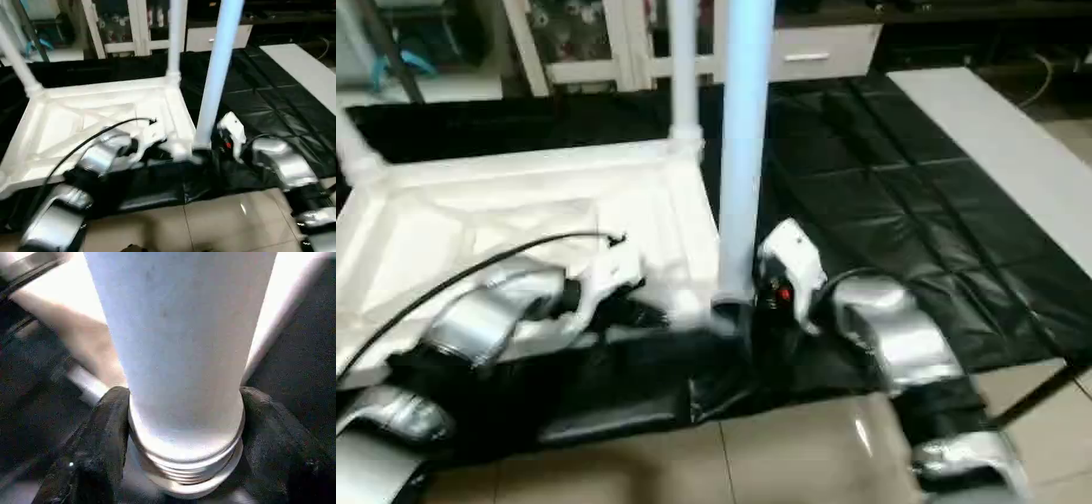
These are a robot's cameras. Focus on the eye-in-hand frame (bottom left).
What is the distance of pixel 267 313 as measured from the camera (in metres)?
0.17

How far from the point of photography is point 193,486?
92 mm

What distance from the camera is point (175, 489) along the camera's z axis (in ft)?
0.30
